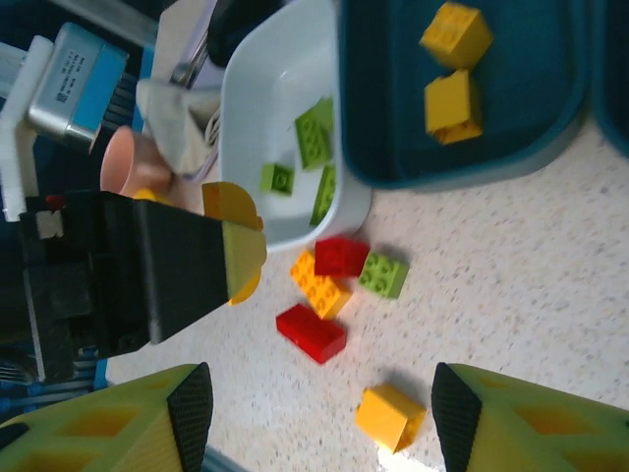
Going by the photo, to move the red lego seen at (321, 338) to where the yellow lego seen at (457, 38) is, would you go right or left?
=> right
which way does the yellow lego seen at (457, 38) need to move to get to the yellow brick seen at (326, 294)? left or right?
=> left
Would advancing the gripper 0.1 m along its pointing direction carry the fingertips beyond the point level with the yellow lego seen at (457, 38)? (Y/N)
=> N
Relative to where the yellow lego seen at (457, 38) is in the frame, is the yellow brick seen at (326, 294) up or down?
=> down
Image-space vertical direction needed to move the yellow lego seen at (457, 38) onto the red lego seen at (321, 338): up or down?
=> down
